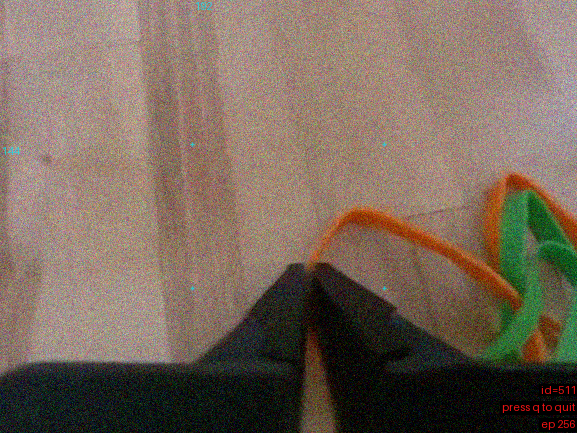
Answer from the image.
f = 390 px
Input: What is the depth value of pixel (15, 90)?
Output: Roughly 4.9 inches
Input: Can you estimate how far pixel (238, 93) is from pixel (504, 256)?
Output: Roughly 3.7 inches
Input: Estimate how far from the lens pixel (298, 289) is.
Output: Roughly 3.5 inches
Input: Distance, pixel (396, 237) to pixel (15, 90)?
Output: Roughly 5.1 inches
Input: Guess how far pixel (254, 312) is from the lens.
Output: Roughly 3.0 inches
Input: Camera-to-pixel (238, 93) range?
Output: Roughly 5.0 inches
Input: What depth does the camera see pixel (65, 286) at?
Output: Roughly 4.1 inches
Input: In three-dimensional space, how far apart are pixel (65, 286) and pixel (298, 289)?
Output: Roughly 2.6 inches
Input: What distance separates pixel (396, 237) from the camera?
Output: Roughly 4.5 inches
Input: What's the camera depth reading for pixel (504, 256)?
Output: Roughly 4.2 inches
